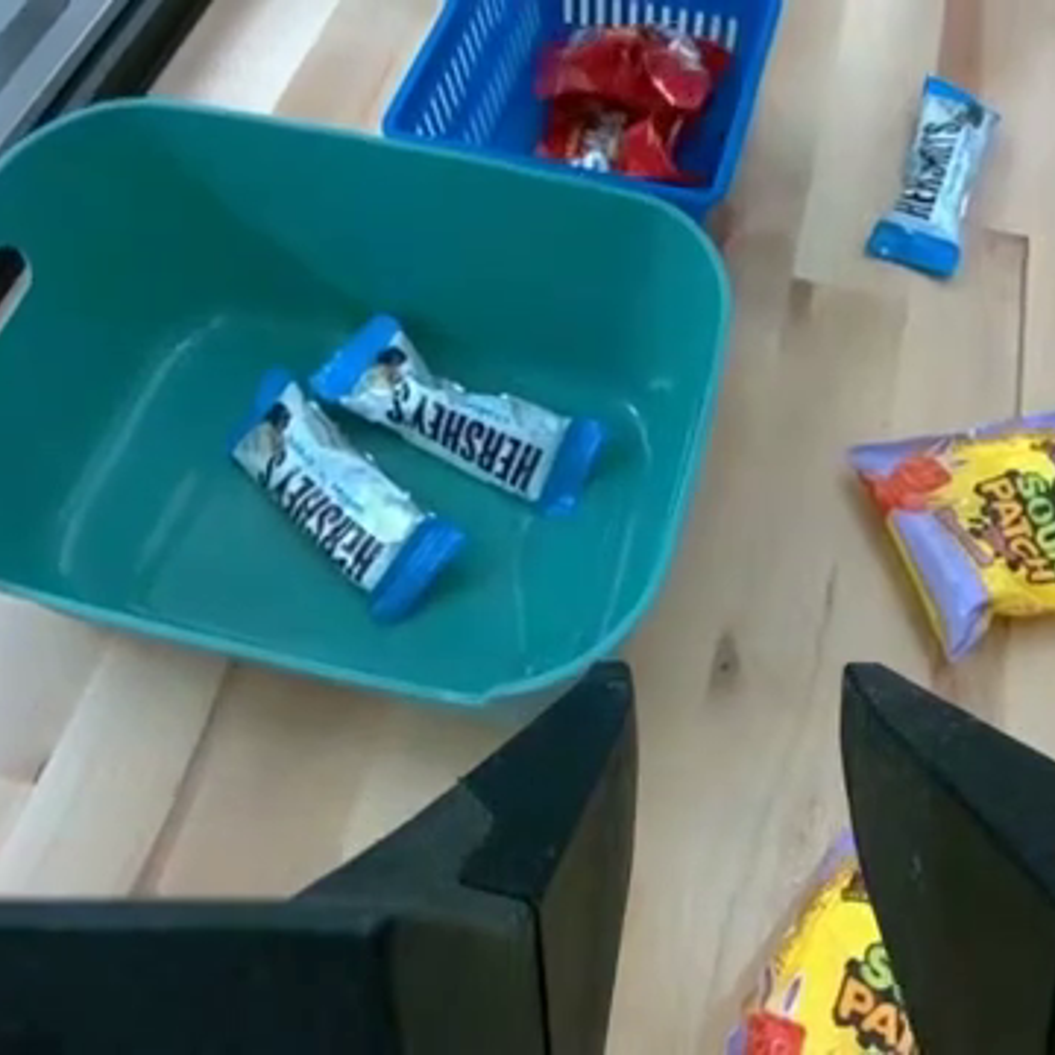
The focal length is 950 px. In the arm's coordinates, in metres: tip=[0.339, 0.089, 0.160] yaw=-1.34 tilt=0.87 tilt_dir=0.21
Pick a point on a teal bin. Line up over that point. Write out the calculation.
Teal bin: at (209, 232)
Going straight down, the gripper lands at: (679, 915)
Offset right in the picture ≈ -0.149 m
Offset up in the picture ≈ 0.194 m
Picture right, in the arm's axes = (cos(yaw), sin(yaw)) = (cos(-1.34), sin(-1.34)) = (0.229, -0.973)
Picture up, in the arm's axes = (-sin(yaw), cos(yaw)) = (0.973, 0.229)
Move = offset right × picture right + offset up × picture up = -0.149 × (0.229, -0.973) + 0.194 × (0.973, 0.229) = (0.155, 0.189) m
New position = tip + move = (0.339, 0.089) + (0.155, 0.189) = (0.494, 0.278) m
Distance to move = √(0.155² + 0.189²) = 0.244 m
Lined up before moving (within 0.02 m)? 0.244 ≥ 0.02, so no
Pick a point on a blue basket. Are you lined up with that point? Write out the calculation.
Blue basket: at (467, 104)
Going straight down, the gripper lands at: (679, 915)
Offset right in the picture ≈ -0.076 m
Offset up in the picture ≈ 0.273 m
Picture right, in the arm's axes = (cos(yaw), sin(yaw)) = (cos(-1.34), sin(-1.34)) = (0.229, -0.973)
Picture up, in the arm's axes = (-sin(yaw), cos(yaw)) = (0.973, 0.229)
Move = offset right × picture right + offset up × picture up = -0.076 × (0.229, -0.973) + 0.273 × (0.973, 0.229) = (0.248, 0.136) m
New position = tip + move = (0.339, 0.089) + (0.248, 0.136) = (0.587, 0.225) m
Distance to move = √(0.248² + 0.136²) = 0.283 m
Lined up (within 0.02 m)? 0.283 ≥ 0.02, so no
